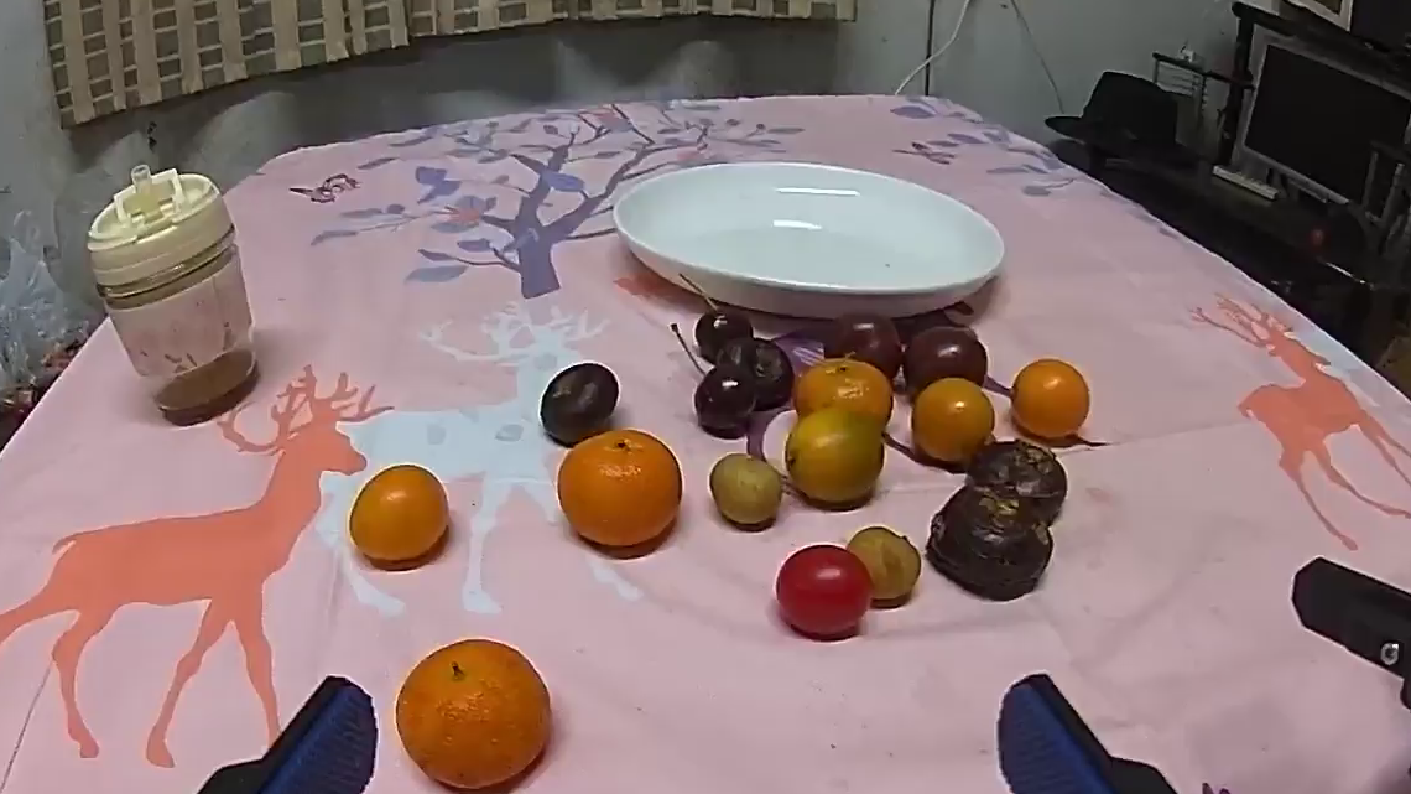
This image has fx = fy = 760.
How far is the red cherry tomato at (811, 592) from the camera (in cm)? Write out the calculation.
Physical span ~ 3.1 cm
Opposite edges: (776, 592), (871, 592)
Apparent span = 871 - 776 = 95 px
Distance = focal length * physical span / apparent span = 760 * 3.1 / 95 = 24.8 cm
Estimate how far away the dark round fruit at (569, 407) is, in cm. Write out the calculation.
Physical span ~ 3.7 cm
Opposite edges: (541, 422), (617, 382)
Apparent span = sqrt((617 - 541)**2 + (422 - 382)**2) = 86 px
Distance = focal length * physical span / apparent span = 760 * 3.7 / 86 = 32.7 cm
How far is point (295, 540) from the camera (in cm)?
28.0
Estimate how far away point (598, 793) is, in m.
0.198
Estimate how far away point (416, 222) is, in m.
0.563
